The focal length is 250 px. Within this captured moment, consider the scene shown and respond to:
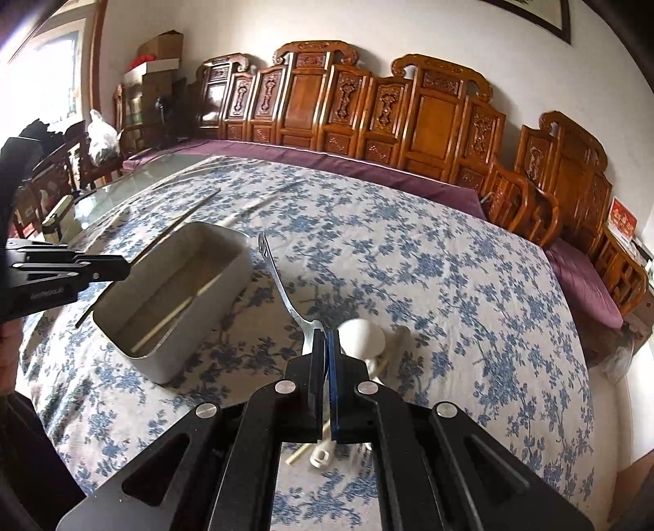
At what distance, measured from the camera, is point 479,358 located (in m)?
0.26

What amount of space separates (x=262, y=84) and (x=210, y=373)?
158.4cm

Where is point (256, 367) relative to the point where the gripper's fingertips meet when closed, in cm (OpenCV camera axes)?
(-7.0, 5.6, 10.6)

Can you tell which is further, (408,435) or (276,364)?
(276,364)

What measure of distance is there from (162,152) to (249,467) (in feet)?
5.57

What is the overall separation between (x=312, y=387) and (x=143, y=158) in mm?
1663

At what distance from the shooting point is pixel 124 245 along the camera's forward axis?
35.4cm

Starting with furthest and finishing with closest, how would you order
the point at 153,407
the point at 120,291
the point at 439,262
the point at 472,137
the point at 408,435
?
the point at 472,137 → the point at 439,262 → the point at 120,291 → the point at 153,407 → the point at 408,435

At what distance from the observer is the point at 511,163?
909mm

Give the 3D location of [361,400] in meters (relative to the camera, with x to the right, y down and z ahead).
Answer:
(0.012, 0.040, 0.074)

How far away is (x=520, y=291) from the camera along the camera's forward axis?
1.184ft

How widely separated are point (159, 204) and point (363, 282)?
1.597 feet

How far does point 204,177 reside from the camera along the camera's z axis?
587 millimetres

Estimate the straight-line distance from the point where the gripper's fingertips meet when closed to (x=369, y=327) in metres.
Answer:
0.13

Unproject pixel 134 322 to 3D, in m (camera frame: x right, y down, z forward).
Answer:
(-0.241, 0.059, 0.246)

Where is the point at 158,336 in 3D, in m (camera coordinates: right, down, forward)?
(-0.194, 0.071, 0.241)

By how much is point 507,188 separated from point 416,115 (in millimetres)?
582

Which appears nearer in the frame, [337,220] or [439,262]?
[439,262]

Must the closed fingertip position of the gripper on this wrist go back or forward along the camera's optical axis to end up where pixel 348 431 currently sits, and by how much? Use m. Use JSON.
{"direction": "back", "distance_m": 0.065}

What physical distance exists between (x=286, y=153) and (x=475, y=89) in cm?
100.9

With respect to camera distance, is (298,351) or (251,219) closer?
(298,351)

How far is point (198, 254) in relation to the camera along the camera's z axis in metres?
0.35

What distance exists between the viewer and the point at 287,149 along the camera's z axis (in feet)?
3.87

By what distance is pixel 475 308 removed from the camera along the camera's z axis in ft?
1.06

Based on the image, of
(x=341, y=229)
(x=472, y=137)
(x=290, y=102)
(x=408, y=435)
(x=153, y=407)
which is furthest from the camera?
(x=290, y=102)

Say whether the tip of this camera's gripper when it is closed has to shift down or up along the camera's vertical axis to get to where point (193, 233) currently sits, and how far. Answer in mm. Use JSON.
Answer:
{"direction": "up", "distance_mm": 98}

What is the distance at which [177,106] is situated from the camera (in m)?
1.30
